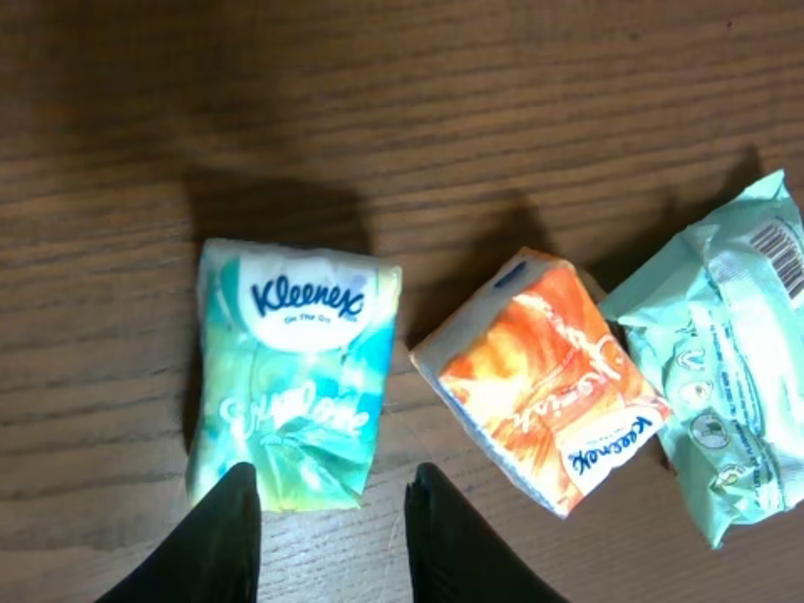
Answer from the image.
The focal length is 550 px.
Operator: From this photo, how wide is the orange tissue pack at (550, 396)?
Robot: 52 millimetres.
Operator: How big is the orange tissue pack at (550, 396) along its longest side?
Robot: 75 millimetres.
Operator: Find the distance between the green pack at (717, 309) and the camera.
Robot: 171 millimetres.
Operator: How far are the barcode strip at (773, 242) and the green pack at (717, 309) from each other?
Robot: 34 millimetres.
